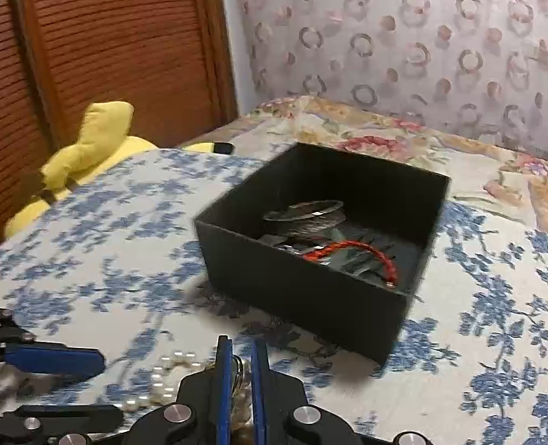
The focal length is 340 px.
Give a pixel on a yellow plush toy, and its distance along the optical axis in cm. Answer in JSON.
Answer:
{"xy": [90, 153], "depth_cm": 59.5}

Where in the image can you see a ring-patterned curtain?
(408, 5)

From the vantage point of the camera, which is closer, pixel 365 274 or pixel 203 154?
pixel 365 274

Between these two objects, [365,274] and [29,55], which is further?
[29,55]

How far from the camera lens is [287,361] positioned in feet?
0.57

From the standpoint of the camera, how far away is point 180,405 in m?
0.07

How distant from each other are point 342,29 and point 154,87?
1310mm

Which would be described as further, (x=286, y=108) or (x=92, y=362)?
(x=286, y=108)

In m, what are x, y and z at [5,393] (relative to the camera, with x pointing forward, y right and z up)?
(0.150, -0.178, -0.110)

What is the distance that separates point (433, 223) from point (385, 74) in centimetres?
190.8

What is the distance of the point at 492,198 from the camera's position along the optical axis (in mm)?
832

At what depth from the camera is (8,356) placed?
12.8 centimetres

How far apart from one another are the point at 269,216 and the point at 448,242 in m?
0.15

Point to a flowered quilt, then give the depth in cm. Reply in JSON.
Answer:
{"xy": [408, 136], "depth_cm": 117.7}

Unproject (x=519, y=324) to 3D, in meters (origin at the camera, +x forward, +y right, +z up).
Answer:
(0.176, 0.168, -0.061)

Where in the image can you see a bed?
(534, 334)

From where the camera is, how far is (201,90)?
1255mm

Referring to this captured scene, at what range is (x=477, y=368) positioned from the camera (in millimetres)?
157

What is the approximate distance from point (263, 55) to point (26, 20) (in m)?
1.74

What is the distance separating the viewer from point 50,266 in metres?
0.26

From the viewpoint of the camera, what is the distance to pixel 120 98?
36.22 inches
